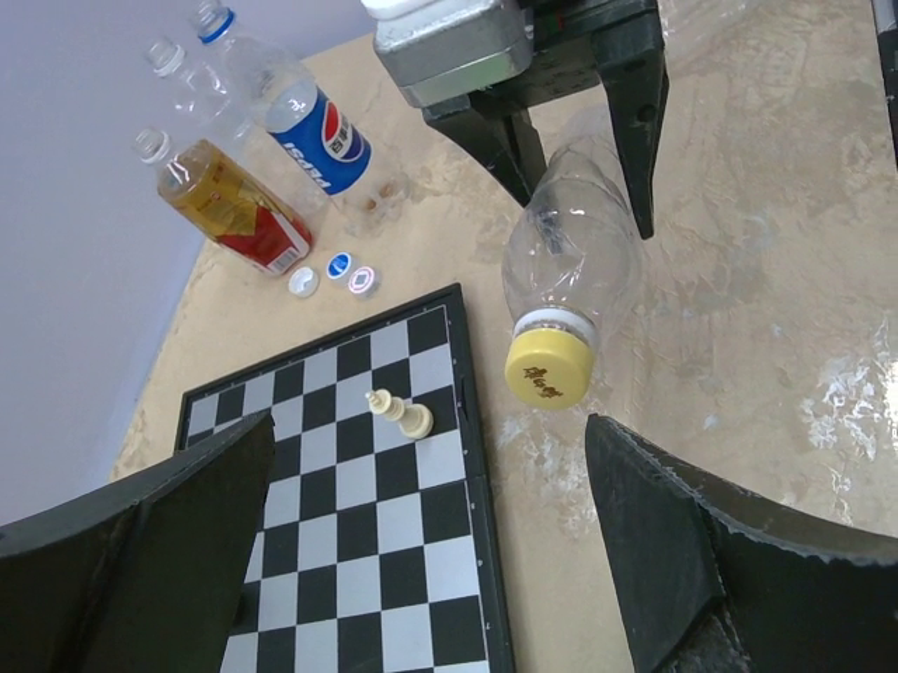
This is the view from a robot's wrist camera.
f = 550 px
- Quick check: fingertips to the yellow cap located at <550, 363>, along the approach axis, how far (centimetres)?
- 3.7cm.
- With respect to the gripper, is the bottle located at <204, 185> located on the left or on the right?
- Left.
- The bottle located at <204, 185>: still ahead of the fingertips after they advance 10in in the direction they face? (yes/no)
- Yes.
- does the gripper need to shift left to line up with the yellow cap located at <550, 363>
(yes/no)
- No.
